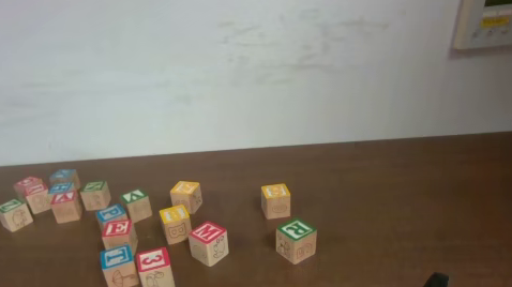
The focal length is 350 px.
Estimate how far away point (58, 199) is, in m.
0.46
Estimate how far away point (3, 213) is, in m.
0.45
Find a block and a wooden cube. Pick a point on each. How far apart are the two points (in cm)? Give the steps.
Block: at (297, 233), depth ≈ 34.6 cm
Wooden cube: at (209, 245), depth ≈ 35.2 cm
Offset across the image ≈ 8.8 cm
Depth offset = 35.2 - 34.6 = 0.6 cm
Total distance = √(offset across the image² + depth offset²) = √(8.8² + 0.6²) = 8.8 cm
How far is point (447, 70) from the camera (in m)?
0.54
